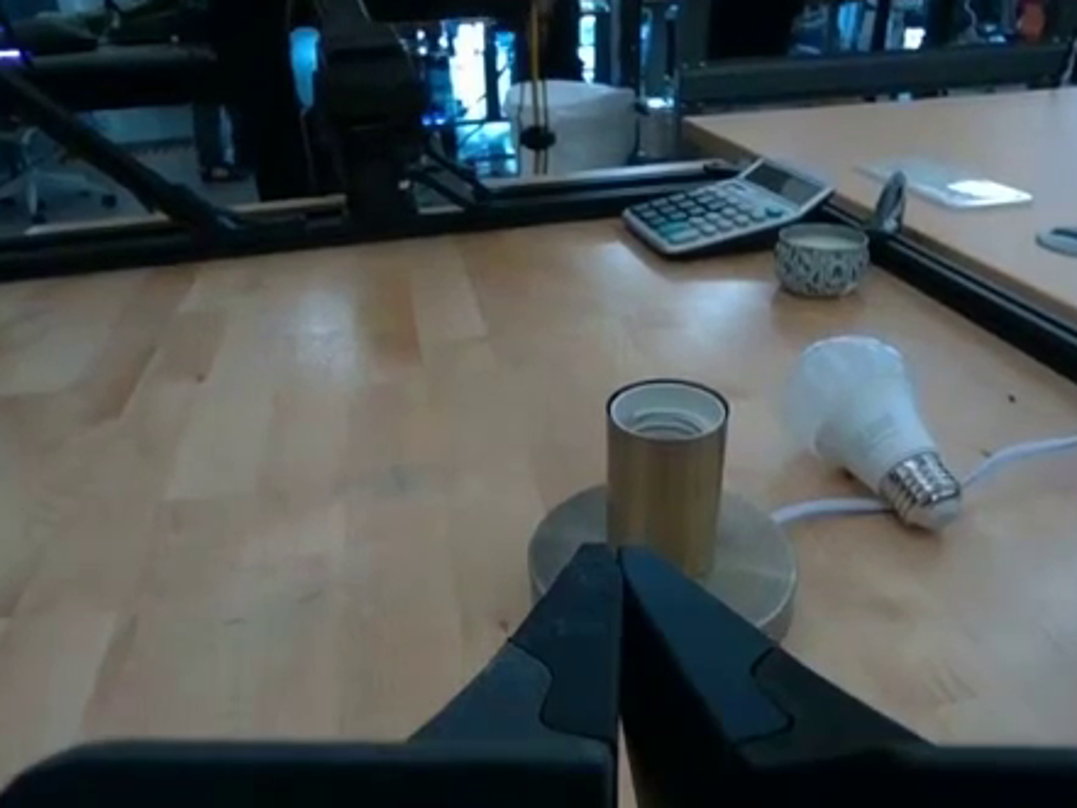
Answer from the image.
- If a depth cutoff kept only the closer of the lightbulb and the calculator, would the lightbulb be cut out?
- no
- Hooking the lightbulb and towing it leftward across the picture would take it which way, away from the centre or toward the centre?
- toward the centre
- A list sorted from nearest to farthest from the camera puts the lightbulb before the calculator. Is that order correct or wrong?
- correct
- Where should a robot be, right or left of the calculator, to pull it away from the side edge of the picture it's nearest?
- left
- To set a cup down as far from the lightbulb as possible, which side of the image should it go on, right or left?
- left
